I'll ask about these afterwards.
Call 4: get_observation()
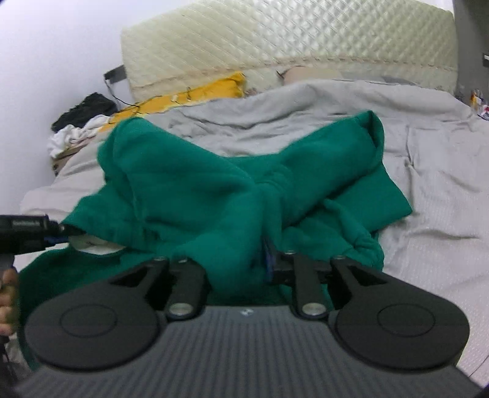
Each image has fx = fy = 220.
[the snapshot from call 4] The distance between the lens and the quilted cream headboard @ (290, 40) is 81.5 centimeters.
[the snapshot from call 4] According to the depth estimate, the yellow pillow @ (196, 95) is 83.6 centimeters from the camera.
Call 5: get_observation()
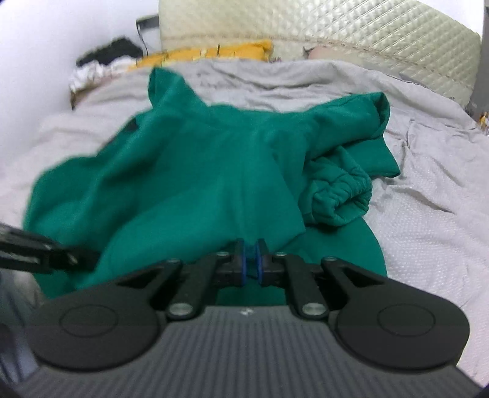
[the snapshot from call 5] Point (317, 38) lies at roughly 84.0 centimeters from the camera.
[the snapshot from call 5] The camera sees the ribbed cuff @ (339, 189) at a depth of 22.5 centimeters.
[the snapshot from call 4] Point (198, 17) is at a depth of 78.4 centimeters.
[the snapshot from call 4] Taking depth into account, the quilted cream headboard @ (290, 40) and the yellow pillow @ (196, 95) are 48.3 centimeters apart.
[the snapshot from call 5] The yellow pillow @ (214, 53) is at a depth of 83.7 centimeters.
